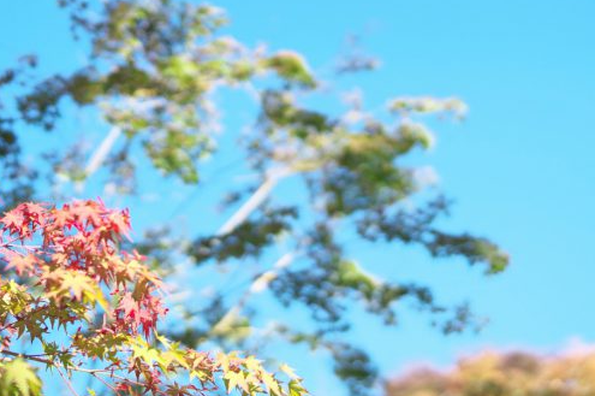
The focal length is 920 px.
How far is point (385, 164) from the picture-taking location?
8785mm

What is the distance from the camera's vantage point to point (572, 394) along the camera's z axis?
29.4ft

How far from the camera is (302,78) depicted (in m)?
9.40

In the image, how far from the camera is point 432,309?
7751 millimetres

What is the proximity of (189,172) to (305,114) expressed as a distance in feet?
4.33

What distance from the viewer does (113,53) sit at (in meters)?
8.31

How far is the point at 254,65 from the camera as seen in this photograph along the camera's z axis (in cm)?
904

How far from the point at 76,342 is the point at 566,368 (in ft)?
23.3

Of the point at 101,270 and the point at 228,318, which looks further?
the point at 228,318

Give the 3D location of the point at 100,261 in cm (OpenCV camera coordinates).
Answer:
(-58, 19, 270)

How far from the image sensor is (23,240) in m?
2.93

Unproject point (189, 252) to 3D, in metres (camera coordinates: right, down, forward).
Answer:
(-0.96, 0.48, 8.21)

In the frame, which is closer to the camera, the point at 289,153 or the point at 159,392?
the point at 159,392

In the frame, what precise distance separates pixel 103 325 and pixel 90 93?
17.8 feet

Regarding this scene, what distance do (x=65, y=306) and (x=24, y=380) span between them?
570 millimetres

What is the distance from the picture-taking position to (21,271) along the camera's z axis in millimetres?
2514

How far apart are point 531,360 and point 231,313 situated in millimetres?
3092

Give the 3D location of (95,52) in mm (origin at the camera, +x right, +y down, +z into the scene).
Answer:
(-1809, -1303, 8222)

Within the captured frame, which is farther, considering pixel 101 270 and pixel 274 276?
pixel 274 276

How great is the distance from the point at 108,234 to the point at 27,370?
1.66 ft

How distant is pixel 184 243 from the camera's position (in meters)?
9.02
